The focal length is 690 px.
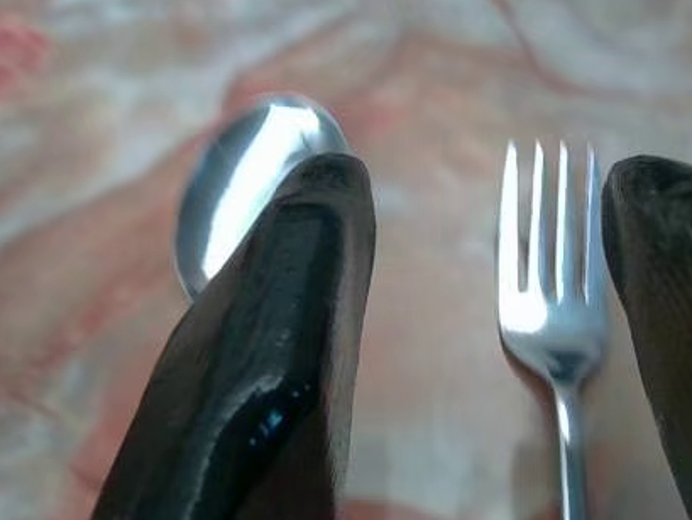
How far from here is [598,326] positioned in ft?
0.449

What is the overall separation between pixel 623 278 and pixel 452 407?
46 mm

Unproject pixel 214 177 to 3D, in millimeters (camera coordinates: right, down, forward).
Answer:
(-29, -18, 153)

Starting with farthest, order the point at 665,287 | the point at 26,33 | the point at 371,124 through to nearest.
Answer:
1. the point at 26,33
2. the point at 371,124
3. the point at 665,287

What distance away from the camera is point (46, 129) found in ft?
0.632

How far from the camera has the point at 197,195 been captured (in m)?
0.153

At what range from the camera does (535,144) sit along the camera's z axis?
174mm

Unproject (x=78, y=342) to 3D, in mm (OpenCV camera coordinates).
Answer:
(-56, 17, 149)

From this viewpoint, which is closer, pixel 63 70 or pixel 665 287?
pixel 665 287

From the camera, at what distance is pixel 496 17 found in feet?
0.691

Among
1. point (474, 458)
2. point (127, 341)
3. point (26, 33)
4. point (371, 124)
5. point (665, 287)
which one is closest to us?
point (665, 287)

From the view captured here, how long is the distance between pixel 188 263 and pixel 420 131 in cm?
7.1

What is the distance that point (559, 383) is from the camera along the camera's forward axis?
0.131 m

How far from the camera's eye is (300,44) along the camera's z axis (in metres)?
0.209

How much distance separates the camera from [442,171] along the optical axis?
17.0 cm

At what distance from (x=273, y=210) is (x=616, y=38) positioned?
164 mm

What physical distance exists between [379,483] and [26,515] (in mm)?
63

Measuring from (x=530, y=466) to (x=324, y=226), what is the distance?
0.073 metres

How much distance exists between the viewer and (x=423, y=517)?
12.0 cm

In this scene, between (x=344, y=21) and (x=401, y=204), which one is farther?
(x=344, y=21)

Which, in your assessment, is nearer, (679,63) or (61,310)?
(61,310)

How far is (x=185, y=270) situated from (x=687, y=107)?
0.137 m

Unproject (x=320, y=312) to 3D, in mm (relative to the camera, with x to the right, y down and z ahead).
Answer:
(-2, 5, 64)
